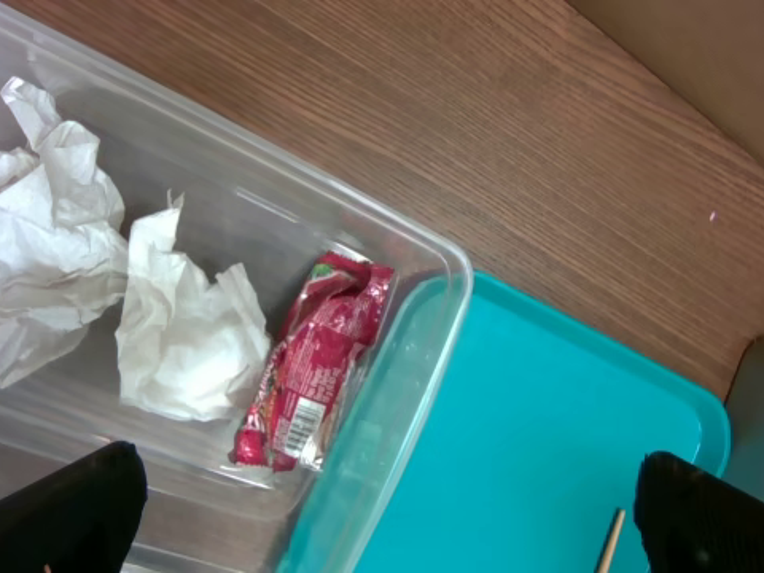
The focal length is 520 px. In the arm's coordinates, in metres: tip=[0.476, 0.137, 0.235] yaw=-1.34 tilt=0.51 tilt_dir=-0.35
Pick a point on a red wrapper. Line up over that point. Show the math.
Red wrapper: at (335, 317)
Going straight down, the gripper lands at: (282, 334)
Offset right in the picture ≈ 0.030 m
Offset up in the picture ≈ 0.008 m
Picture right, in the arm's axes = (cos(yaw), sin(yaw)) = (cos(-1.34), sin(-1.34)) = (0.229, -0.973)
Picture up, in the arm's axes = (-sin(yaw), cos(yaw)) = (0.973, 0.229)
Move = offset right × picture right + offset up × picture up = 0.030 × (0.229, -0.973) + 0.008 × (0.973, 0.229) = (0.015, -0.027) m
Target = tip + move = (0.476, 0.137) + (0.015, -0.027) = (0.491, 0.110) m
Distance to move = √(0.015² + (-0.027)²) = 0.031 m
Already lined up (within 0.02 m)? 0.031 ≥ 0.02, so no
